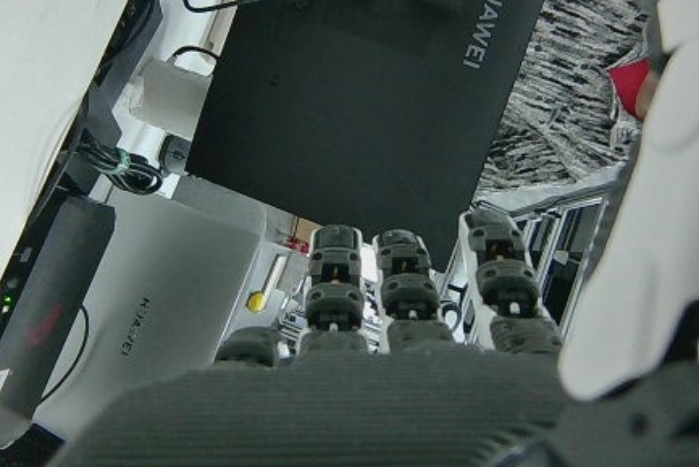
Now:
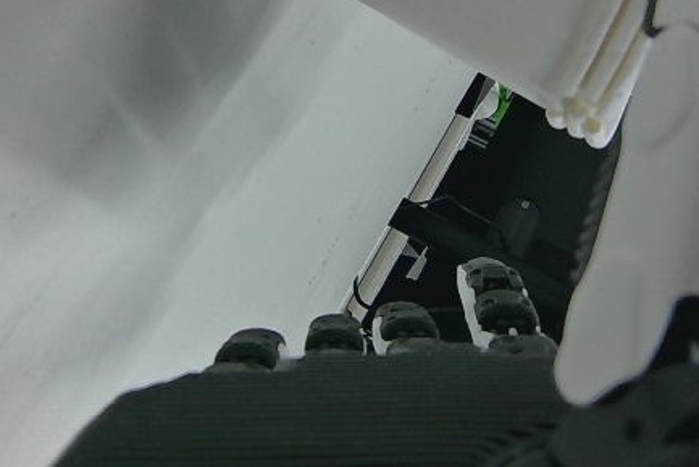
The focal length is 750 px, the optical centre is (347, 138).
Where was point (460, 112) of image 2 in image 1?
out of view
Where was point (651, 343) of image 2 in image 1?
on the gripper
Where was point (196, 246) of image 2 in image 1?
out of view
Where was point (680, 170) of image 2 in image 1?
moved
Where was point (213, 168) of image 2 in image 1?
out of view
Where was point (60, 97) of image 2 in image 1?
out of view
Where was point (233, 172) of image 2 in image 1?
out of view
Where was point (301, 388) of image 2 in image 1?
on the gripper
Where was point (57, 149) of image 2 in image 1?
out of view
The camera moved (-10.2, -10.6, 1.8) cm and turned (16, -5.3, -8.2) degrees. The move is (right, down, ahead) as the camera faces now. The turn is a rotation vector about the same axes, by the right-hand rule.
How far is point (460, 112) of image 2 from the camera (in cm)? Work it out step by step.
In image 1: out of view, so can't triangulate
Depth ≈ 83.1 cm
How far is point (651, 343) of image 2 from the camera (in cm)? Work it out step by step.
In image 1: it moves with the camera, so can't triangulate
Depth ≈ 7.4 cm
